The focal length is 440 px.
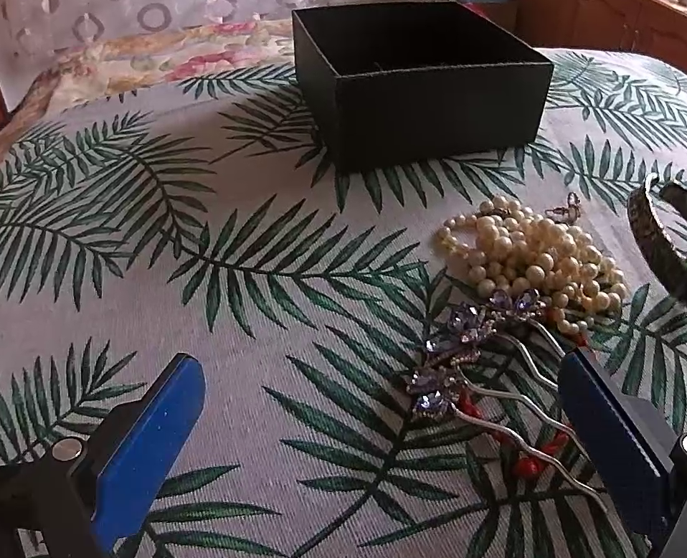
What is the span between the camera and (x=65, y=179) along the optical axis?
0.775 ft

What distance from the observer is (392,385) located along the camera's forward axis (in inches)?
5.96

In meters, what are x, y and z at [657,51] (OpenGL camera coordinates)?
(1.010, 0.716, -1.017)

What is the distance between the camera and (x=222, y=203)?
216 millimetres

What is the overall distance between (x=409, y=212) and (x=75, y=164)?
0.712 feet

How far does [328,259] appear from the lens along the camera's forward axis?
7.47 inches

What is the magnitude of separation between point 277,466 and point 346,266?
3.48 inches

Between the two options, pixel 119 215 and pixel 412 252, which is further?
pixel 119 215

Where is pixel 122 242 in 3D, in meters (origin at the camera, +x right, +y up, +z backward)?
(-0.109, 0.015, -0.199)

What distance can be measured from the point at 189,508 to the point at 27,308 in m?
0.126

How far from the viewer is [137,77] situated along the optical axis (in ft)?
3.177

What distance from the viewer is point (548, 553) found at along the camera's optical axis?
0.108m

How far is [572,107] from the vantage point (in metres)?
0.282

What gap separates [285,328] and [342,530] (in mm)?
78

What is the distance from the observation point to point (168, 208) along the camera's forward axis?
0.214 m

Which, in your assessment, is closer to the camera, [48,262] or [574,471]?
[574,471]

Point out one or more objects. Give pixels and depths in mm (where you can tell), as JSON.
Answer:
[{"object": "pearl necklace", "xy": [527, 252]}, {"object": "leaf-print cloth", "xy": [168, 245], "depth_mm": 197}, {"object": "purple jewelled hair comb", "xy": [477, 353], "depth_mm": 154}, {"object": "open black box", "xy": [419, 80], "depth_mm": 192}]
